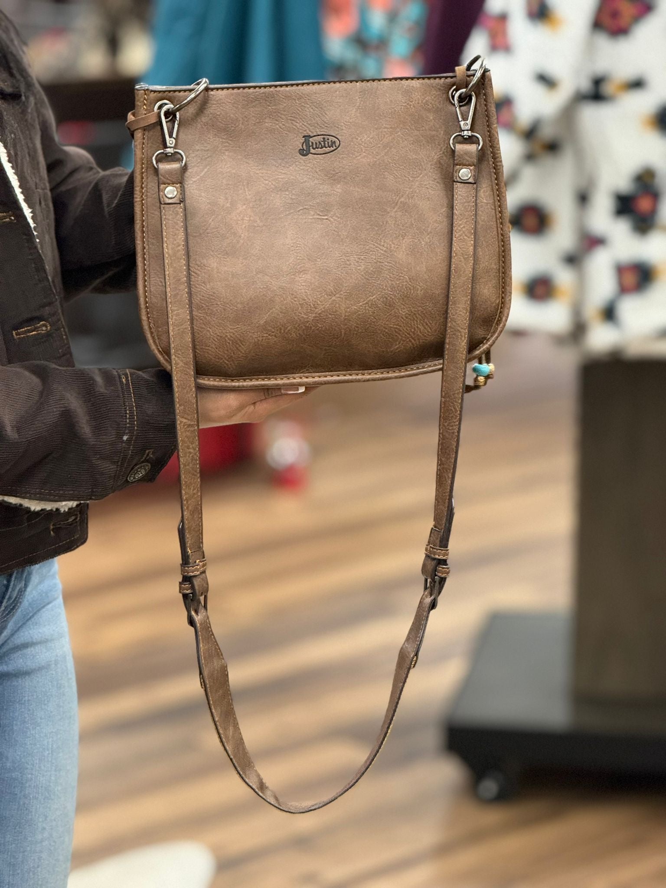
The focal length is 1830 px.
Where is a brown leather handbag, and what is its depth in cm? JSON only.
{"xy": [320, 278], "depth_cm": 132.3}
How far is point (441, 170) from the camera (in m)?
1.333
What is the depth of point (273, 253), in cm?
132.1
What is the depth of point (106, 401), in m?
1.310
